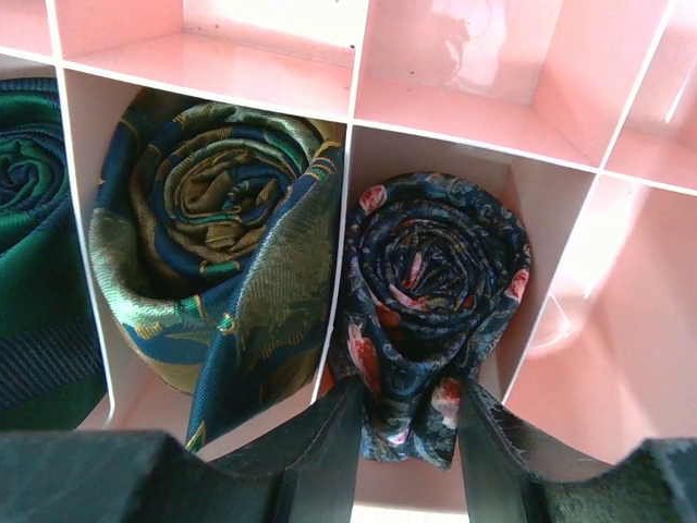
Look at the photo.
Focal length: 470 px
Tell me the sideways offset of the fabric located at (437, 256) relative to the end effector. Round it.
Right 1 centimeter

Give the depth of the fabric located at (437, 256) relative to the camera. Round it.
About 15 centimeters

